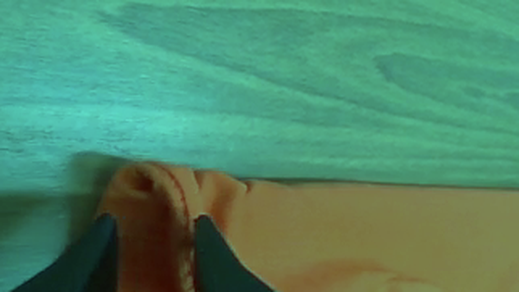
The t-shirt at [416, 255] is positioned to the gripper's right.
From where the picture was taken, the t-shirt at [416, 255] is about 26.1 centimetres away.
